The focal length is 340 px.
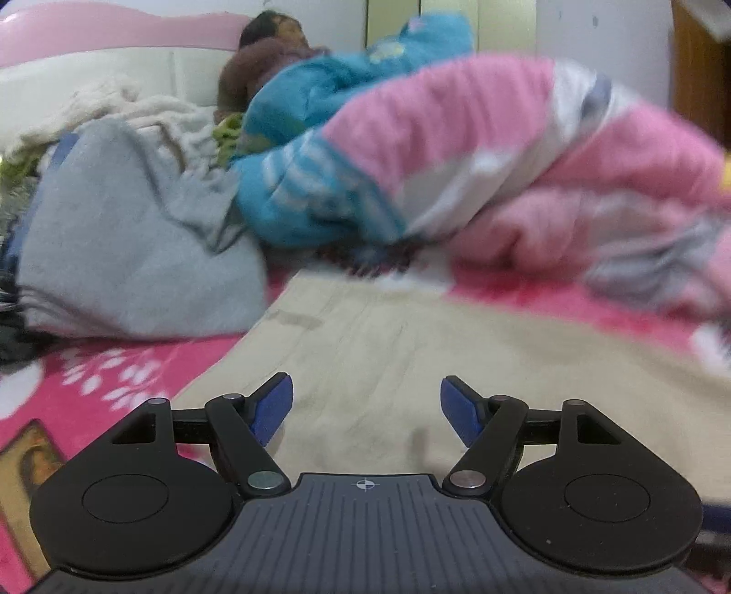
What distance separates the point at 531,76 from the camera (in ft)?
0.919

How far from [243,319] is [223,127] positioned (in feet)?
1.912

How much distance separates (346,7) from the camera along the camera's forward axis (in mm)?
1399

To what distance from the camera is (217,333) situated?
10.78 inches

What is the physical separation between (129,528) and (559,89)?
1.438 feet

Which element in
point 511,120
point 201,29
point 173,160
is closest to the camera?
point 511,120

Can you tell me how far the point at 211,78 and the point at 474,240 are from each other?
902mm

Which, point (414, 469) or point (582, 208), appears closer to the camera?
point (414, 469)

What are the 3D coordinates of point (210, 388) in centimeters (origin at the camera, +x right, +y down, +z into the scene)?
(-9.3, 5.2, 18.6)

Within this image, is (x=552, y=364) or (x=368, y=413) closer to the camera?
(x=368, y=413)

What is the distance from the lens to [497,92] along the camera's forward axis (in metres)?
0.289

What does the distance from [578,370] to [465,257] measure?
199 millimetres

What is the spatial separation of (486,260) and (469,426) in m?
0.306

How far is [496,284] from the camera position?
0.380 metres

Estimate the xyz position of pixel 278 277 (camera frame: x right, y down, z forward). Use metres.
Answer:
(-0.096, -0.026, 0.366)

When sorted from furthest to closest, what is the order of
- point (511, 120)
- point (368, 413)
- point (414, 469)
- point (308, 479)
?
1. point (511, 120)
2. point (368, 413)
3. point (414, 469)
4. point (308, 479)

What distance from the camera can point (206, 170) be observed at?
549 millimetres

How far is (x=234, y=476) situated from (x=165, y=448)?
0.019 m

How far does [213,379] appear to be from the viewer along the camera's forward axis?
19.4 centimetres

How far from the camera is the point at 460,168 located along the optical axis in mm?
320

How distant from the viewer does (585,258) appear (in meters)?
0.350

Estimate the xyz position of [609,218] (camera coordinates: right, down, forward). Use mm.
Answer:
(283, -97, 318)

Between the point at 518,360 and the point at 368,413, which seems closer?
the point at 368,413
